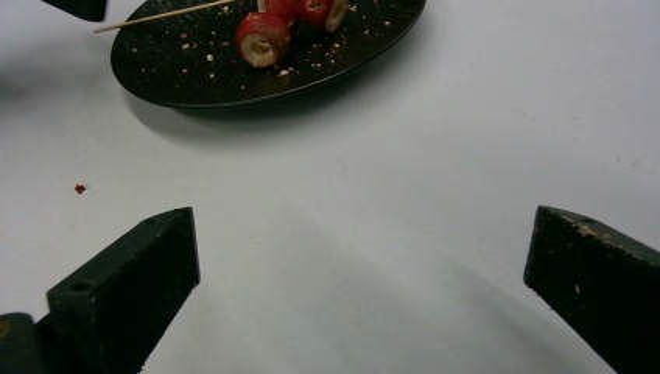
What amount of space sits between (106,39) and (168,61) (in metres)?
0.115

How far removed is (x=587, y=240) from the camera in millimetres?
70

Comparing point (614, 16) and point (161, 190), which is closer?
point (161, 190)

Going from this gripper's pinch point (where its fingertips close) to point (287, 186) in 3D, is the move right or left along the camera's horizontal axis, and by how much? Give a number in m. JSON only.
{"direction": "left", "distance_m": 0.028}

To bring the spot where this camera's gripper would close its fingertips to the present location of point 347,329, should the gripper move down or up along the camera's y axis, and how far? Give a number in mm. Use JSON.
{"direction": "down", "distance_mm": 42}

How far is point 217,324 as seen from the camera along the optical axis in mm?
122

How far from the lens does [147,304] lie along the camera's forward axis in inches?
2.70

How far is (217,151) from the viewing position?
0.178 meters

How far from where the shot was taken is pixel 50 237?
160 mm

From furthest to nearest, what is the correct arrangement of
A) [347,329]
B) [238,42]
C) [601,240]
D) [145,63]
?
[145,63]
[238,42]
[347,329]
[601,240]

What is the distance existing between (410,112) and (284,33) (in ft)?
0.272

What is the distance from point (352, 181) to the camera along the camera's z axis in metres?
0.153

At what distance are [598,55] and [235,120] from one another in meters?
0.197

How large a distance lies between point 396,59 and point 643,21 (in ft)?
0.444

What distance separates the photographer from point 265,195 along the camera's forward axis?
155 mm

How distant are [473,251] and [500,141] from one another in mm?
59

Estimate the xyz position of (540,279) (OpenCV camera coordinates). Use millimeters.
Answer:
(52, 23, 83)

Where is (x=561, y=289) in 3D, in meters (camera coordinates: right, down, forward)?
(0.053, 0.024, 0.077)

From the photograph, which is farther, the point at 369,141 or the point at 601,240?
the point at 369,141

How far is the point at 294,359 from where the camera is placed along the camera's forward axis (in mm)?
111

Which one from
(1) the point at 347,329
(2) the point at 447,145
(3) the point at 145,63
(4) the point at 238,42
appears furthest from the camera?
(3) the point at 145,63

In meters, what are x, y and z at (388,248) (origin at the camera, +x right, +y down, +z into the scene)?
(0.023, 0.024, 0.130)

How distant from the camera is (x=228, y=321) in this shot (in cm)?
12.2

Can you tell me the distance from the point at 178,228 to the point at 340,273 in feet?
0.212

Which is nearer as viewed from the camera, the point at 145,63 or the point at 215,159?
the point at 215,159

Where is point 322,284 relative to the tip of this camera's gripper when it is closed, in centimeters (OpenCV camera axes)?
(-1.1, 3.0, 1.3)

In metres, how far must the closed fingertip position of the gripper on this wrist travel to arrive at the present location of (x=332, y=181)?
0.044
